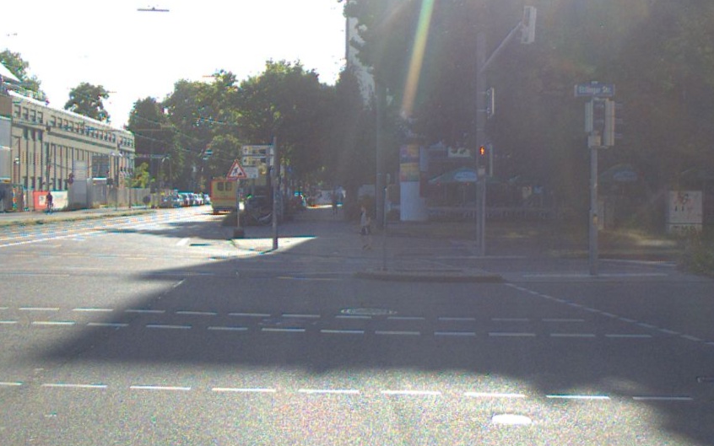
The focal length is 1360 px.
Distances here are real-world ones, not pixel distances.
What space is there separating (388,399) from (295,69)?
66413mm

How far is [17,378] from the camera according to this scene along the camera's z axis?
1164 centimetres

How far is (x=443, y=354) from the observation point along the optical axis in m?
14.1

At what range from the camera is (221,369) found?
41.5ft

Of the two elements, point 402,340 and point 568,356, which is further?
point 402,340

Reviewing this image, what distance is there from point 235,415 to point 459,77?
39.2 meters

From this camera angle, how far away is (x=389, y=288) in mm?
22692

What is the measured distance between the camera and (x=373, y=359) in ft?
44.6

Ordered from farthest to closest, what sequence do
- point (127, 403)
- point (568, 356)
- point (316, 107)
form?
point (316, 107) > point (568, 356) > point (127, 403)

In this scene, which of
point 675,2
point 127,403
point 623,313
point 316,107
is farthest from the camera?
point 316,107

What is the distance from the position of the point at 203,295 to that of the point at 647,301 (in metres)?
6.75

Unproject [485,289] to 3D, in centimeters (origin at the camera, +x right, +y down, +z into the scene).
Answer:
(212, 105, 2242)

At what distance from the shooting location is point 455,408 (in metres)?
10.4

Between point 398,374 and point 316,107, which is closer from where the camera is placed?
point 398,374

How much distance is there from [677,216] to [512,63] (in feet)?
26.2

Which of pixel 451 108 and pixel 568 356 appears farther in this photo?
pixel 451 108

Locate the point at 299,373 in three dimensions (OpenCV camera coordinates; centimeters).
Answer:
(-53, 131, 1248)

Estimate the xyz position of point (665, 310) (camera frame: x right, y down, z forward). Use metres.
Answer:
(4.36, 1.18, 19.23)

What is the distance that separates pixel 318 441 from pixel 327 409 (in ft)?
4.62

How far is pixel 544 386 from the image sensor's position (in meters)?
11.9

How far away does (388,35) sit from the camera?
155 ft

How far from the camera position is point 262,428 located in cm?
944

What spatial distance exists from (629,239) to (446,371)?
34190mm
